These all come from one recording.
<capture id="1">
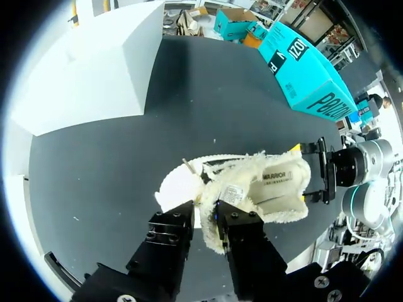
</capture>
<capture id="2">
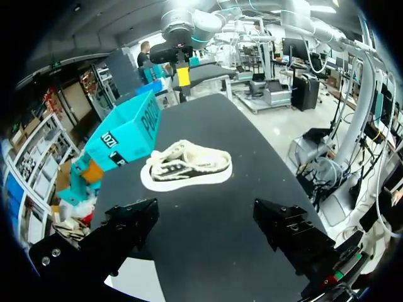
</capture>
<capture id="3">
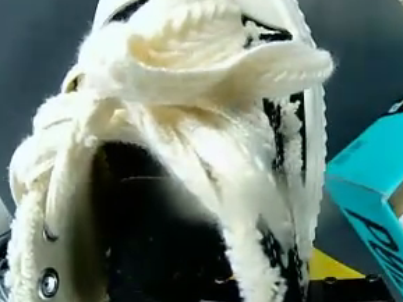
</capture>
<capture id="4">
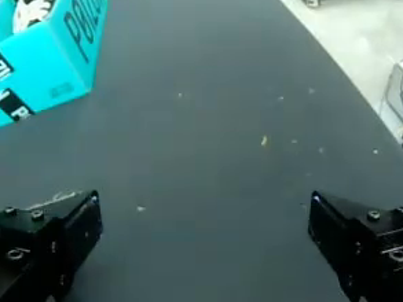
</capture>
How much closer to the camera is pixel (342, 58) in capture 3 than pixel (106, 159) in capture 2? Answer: 8.9 cm
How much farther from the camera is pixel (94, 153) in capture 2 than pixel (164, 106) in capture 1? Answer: 18.5 cm
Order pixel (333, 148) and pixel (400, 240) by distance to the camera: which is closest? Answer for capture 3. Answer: Pixel (400, 240)
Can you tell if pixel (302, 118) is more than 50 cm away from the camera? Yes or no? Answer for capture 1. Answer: No
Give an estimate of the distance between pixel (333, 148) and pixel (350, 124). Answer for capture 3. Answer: 4.1 cm
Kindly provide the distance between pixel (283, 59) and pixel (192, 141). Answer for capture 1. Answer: 36.2 cm
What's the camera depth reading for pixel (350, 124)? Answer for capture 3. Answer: 35.5 cm
